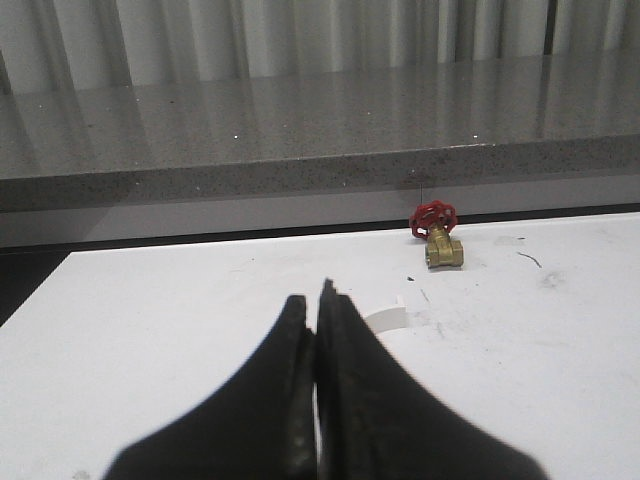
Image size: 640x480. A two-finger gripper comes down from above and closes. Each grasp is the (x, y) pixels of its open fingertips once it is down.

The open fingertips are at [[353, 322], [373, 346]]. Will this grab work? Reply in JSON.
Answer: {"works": false, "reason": "slips"}

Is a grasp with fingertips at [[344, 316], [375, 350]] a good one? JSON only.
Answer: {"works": false, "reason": "misses"}

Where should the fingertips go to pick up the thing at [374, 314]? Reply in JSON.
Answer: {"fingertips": [[386, 295], [391, 343]]}

